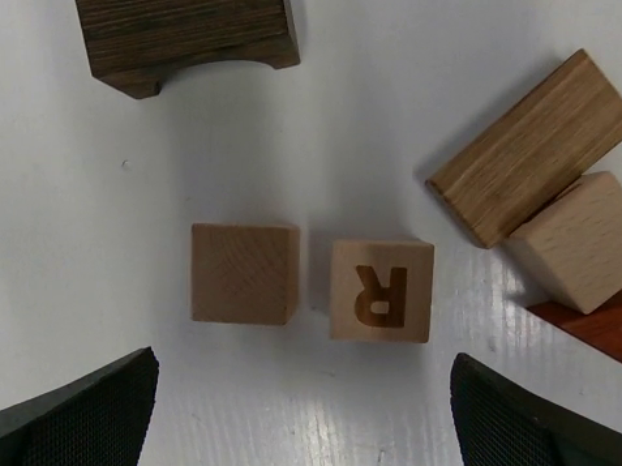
If the plain cube located at <243, 268> and the dark brown arch block located at <145, 33> swapped places, on which side of the plain cube located at <243, 268> would the dark brown arch block located at <145, 33> then be in the image, right or left?
=> right
Rotating the image by a full turn, which half holds the dark brown arch block located at <145, 33>, left or right?
=> left
